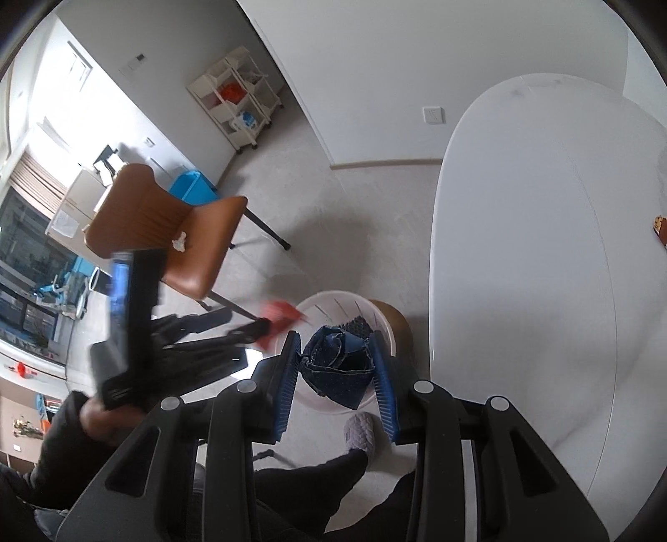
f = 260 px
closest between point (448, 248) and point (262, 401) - point (262, 401)
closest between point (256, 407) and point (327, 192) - point (256, 407)
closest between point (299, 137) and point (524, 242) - point (524, 242)
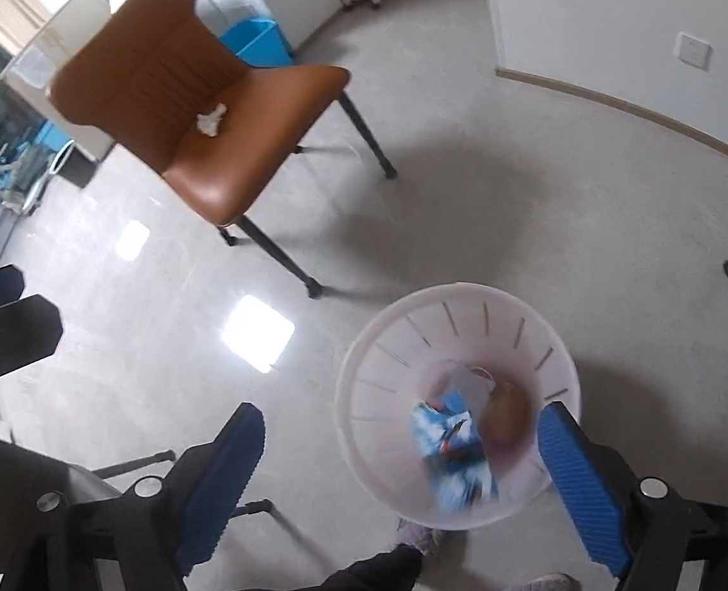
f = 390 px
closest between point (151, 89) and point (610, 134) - point (151, 89)
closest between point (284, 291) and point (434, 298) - point (434, 298)
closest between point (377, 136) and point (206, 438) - point (206, 438)
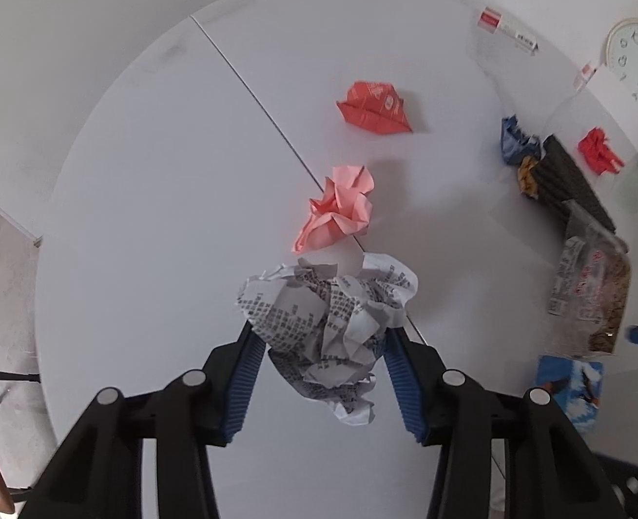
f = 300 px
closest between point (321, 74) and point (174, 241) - point (174, 241)
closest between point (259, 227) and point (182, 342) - point (182, 342)
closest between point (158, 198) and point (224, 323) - point (224, 323)
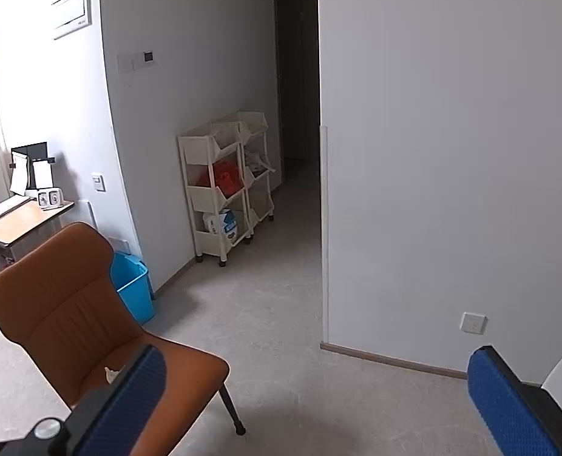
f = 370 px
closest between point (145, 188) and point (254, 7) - point (145, 188)
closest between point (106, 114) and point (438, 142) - point (438, 142)
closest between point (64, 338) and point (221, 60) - point (64, 338)
